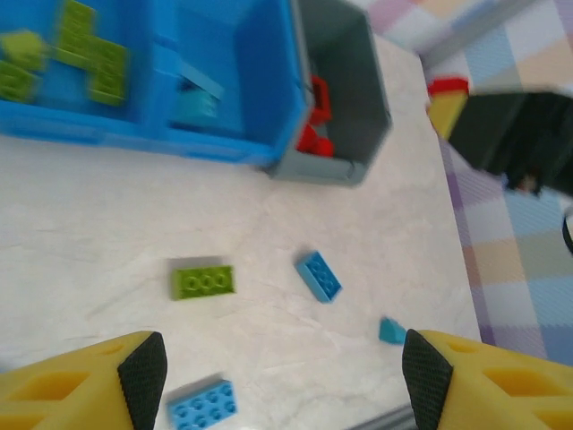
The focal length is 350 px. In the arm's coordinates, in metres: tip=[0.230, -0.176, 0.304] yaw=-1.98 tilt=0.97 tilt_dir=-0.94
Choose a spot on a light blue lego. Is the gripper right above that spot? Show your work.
Light blue lego: pixel (208, 407)
Going straight down, the gripper lands at: (92, 345)
Error right in the picture ~ 0.108 m
Error up in the picture ~ -0.058 m
Picture right, in the arm's axes = (cos(yaw), sin(yaw)) = (cos(-1.98), sin(-1.98)) = (-0.398, -0.917)
Picture up, in the arm's axes = (-sin(yaw), cos(yaw)) = (0.917, -0.398)
Move = error right * picture right + error up * picture up = 0.108 * (-0.398, -0.917) + (-0.058) * (0.917, -0.398) = (-0.096, -0.076) m
Goal = tip + move = (0.230, -0.176) + (-0.096, -0.076) = (0.134, -0.252) m
Length of the move = sqrt((-0.096)**2 + (-0.076)**2) = 0.122 m
Lined up (within 0.02 m)? 0.122 >= 0.02, so no
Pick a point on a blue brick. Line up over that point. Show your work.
Blue brick: pixel (313, 269)
Going straight down, the gripper lands at: (92, 345)
Error right in the picture ~ 0.241 m
Error up in the picture ~ 0.089 m
Picture right, in the arm's axes = (cos(yaw), sin(yaw)) = (cos(-1.98), sin(-1.98)) = (-0.398, -0.917)
Picture up, in the arm's axes = (-sin(yaw), cos(yaw)) = (0.917, -0.398)
Move = error right * picture right + error up * picture up = 0.241 * (-0.398, -0.917) + 0.089 * (0.917, -0.398) = (-0.014, -0.256) m
Goal = tip + move = (0.230, -0.176) + (-0.014, -0.256) = (0.216, -0.432) m
Length of the move = sqrt((-0.014)**2 + (-0.256)**2) = 0.256 m
Lined up to begin with (within 0.02 m)? 0.256 >= 0.02, so no
